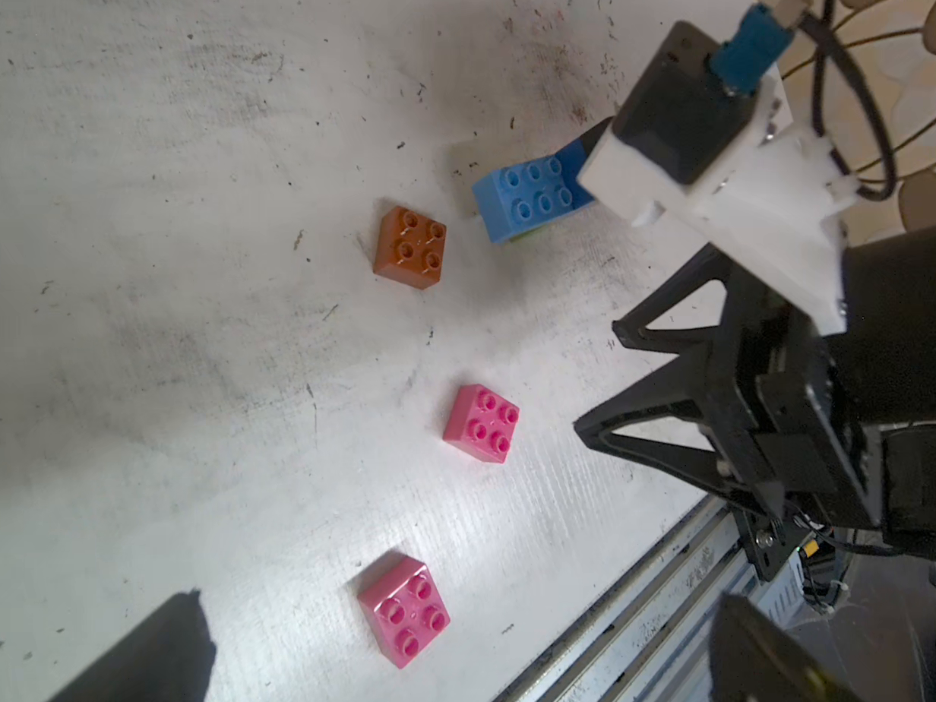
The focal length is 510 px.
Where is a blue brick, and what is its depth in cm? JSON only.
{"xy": [529, 194], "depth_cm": 26.4}
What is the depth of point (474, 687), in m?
0.27
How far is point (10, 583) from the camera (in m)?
0.18
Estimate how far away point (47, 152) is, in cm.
20.5
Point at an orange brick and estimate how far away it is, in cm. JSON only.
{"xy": [410, 248], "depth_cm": 26.4}
